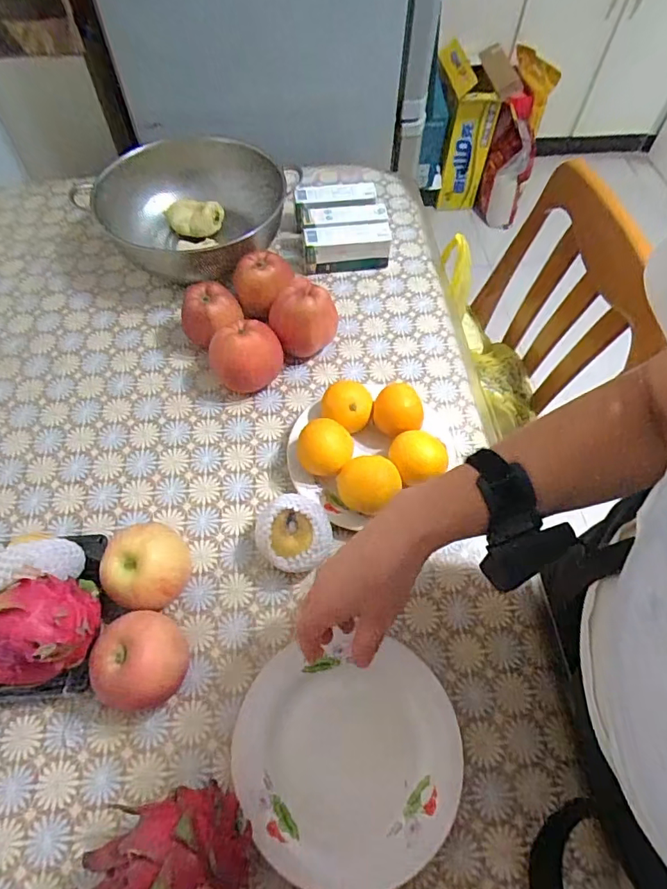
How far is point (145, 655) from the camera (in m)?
0.444
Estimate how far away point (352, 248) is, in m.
0.761
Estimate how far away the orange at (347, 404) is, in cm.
63.0
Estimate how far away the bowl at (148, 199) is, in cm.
78.1
